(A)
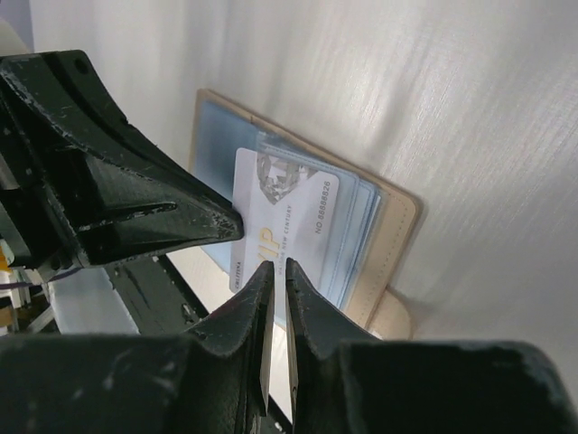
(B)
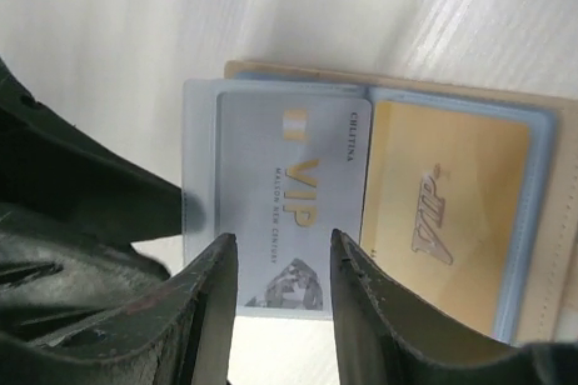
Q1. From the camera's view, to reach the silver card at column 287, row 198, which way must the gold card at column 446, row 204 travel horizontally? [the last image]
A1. Left

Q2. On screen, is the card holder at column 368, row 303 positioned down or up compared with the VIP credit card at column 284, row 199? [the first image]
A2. Down

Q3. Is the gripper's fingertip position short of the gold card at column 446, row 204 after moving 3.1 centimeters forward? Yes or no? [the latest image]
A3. No

